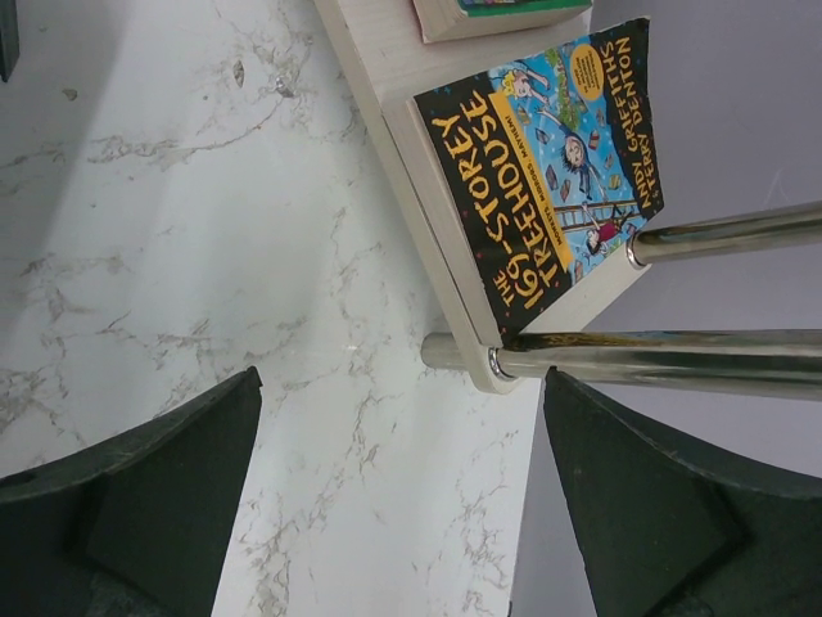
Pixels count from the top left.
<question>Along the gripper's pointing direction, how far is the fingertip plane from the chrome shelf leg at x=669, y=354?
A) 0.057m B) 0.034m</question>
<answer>B)</answer>
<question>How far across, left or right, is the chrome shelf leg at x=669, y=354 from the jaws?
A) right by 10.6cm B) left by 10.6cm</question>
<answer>A)</answer>
